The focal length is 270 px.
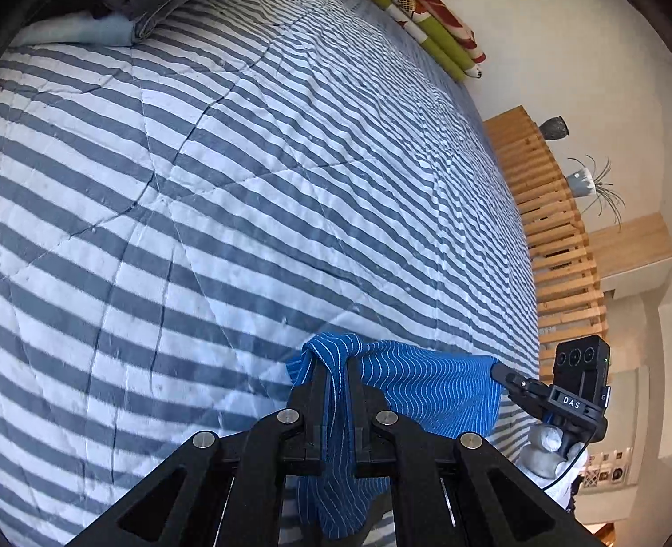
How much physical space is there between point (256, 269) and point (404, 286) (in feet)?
0.47

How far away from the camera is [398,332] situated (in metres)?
0.23

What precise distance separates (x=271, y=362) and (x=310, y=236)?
0.294 feet

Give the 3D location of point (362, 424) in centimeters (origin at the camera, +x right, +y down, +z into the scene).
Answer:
(0.8, 4.7, 7.5)

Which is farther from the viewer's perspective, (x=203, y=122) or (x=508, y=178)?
(x=508, y=178)

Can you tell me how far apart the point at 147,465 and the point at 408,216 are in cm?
30.3

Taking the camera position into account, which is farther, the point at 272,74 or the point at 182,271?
the point at 272,74

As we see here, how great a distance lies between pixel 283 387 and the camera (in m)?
0.15

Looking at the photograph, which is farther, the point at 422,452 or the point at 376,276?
the point at 376,276

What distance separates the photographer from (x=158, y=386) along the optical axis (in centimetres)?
10.2

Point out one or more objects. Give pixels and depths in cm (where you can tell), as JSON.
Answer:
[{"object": "striped quilt", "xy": [246, 187], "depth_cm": 16.4}, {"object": "light blue folded cloth", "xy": [77, 29]}, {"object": "small blue garment", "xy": [424, 387]}]

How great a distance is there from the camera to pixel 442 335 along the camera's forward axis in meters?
0.27

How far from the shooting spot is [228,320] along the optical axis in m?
0.14

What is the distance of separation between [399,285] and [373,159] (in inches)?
5.39

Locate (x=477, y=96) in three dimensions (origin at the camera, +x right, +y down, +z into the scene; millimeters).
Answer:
(903, -1151, 1309)

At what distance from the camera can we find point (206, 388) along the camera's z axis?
118mm

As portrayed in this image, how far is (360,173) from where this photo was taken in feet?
0.81

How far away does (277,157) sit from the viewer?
18.5 centimetres
